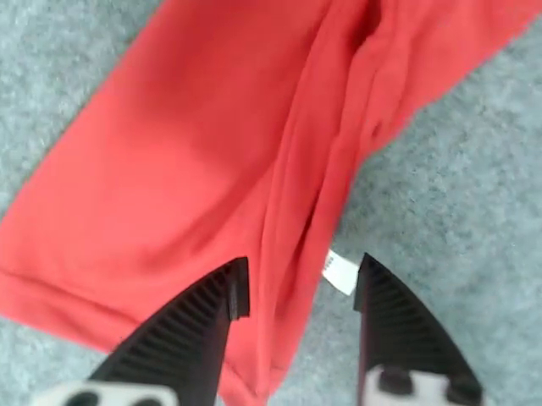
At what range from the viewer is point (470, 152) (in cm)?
15.3

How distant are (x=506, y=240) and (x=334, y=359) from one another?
0.095 metres

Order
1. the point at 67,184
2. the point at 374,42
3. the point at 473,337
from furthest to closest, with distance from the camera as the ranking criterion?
the point at 473,337 > the point at 67,184 > the point at 374,42

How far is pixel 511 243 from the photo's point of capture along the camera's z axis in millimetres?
165

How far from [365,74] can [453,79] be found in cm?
3.3

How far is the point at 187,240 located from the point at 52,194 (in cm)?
5.8

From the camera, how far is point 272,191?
0.504 feet

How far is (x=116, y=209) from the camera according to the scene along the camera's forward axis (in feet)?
0.518

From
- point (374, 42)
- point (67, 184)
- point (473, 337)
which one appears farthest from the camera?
point (473, 337)

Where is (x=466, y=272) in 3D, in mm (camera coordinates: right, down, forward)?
(87, 31, 170)

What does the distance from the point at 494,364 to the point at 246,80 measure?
17.5 centimetres

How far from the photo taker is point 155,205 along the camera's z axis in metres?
0.156

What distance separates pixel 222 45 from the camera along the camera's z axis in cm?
14.0

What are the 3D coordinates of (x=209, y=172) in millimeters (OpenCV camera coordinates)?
(-24, -12, 151)

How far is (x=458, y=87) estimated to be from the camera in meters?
0.146

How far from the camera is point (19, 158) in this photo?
160 mm

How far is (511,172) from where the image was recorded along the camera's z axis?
15.5cm

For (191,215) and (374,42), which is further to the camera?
(191,215)

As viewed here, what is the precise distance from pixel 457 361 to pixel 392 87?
0.316 ft

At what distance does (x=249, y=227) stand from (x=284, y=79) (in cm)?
6.0

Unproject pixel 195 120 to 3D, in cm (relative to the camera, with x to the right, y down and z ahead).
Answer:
(-2.8, -3.2, 14.7)

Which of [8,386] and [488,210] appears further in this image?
[8,386]
